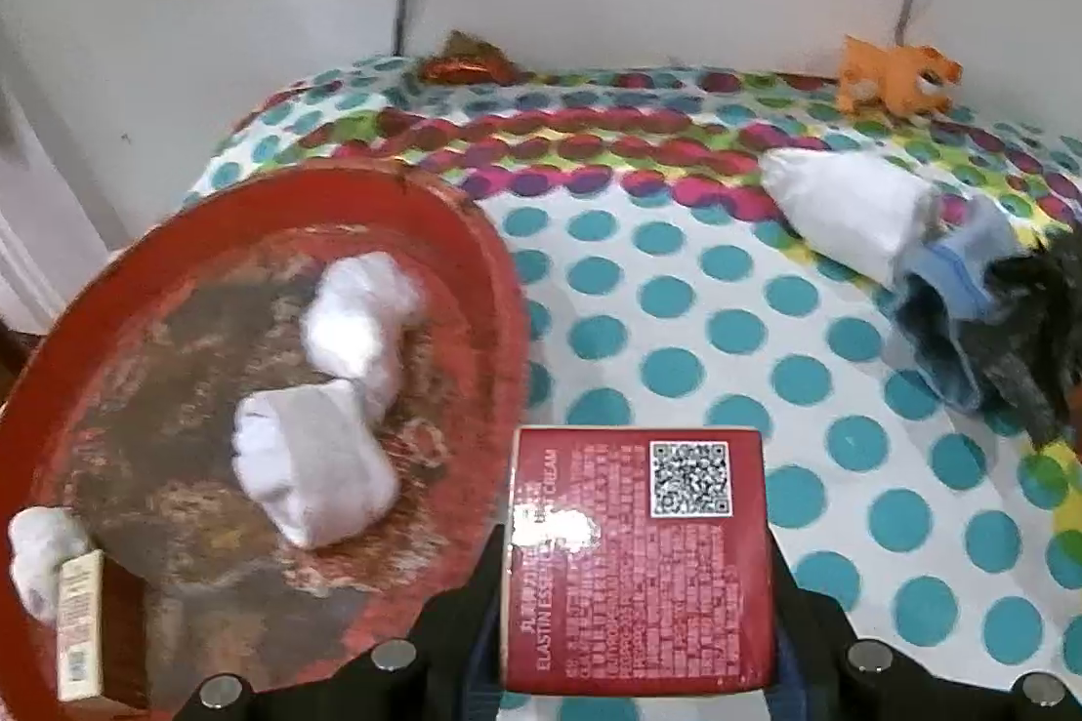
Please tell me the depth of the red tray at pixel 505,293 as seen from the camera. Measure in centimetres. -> It's about 20.9 centimetres away.
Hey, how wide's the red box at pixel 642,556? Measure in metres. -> Maybe 0.042 metres.
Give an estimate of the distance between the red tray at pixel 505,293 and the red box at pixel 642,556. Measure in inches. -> The distance is about 5.5 inches.
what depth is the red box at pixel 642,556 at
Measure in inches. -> Close to 3.5 inches.
